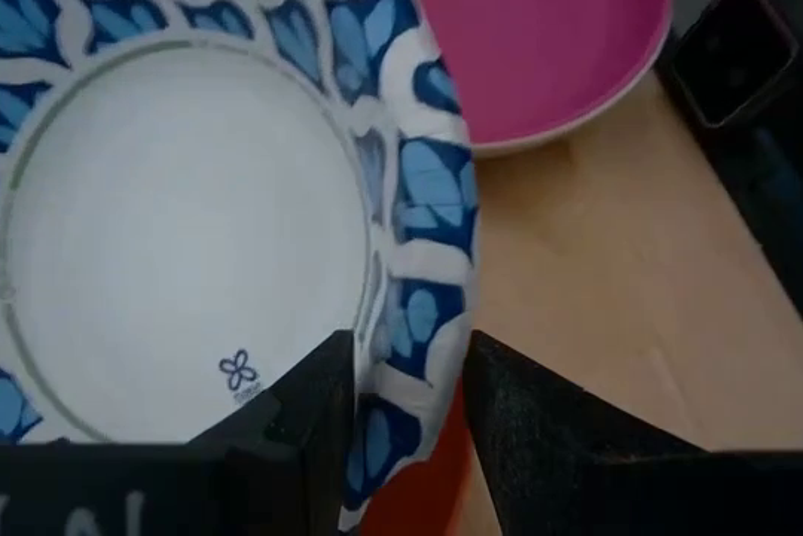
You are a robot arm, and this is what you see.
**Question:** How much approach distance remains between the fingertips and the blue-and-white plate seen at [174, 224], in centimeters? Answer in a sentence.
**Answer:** Along where the gripper points, the separation between its tips and the blue-and-white plate seen at [174, 224] is 5.5 cm.

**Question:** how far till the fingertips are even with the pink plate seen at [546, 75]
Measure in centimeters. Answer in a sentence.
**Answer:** The approach-axis offset between the TCP and the pink plate seen at [546, 75] is 14.4 cm.

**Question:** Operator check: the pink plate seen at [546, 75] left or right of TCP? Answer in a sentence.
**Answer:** From the hand's current position, the pink plate seen at [546, 75] is to the right.

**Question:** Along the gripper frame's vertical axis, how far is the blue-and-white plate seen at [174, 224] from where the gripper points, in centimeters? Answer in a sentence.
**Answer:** To bring the jaws onto the blue-and-white plate seen at [174, 224] vertically in the wrist view, the gripper should travel 1.7 cm up.

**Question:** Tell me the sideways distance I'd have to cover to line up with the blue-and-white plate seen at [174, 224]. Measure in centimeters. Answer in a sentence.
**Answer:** The lateral shift required before the jaws line up with the blue-and-white plate seen at [174, 224] is 7.4 cm left.

